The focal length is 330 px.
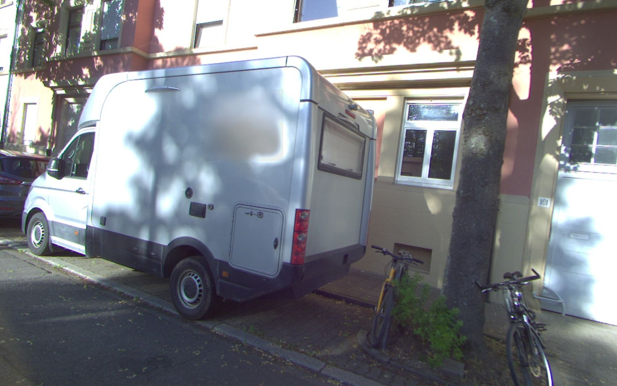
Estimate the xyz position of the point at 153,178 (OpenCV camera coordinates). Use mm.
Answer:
(-1929, -176, 4175)

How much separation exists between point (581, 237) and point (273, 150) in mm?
5734

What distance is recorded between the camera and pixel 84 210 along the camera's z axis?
4.87m

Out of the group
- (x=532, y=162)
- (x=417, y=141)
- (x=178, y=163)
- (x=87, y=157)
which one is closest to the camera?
(x=178, y=163)

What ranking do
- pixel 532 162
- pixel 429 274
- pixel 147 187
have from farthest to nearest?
pixel 429 274, pixel 532 162, pixel 147 187

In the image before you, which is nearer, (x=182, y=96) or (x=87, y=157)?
(x=182, y=96)

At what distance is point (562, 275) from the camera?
5.77 metres

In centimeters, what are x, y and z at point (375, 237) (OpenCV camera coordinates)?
(138, 88, 690)

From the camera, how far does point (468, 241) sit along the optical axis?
3550 mm

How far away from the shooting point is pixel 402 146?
699cm

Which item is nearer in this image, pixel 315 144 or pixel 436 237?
pixel 315 144

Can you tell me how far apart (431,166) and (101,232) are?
5.79 m

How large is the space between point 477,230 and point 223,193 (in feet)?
8.91

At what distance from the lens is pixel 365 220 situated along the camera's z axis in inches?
190

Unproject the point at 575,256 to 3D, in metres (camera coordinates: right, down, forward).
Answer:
(4.62, 1.06, 5.72)

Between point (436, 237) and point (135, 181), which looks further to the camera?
point (436, 237)

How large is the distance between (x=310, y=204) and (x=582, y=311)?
5.49 m

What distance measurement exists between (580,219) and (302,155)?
545cm

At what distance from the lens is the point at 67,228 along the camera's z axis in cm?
507

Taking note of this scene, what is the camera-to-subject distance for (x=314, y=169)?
3.18 meters

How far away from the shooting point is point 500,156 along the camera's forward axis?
11.4ft

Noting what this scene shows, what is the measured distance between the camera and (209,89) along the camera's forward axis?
147 inches

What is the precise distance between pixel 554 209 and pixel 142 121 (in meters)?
6.61
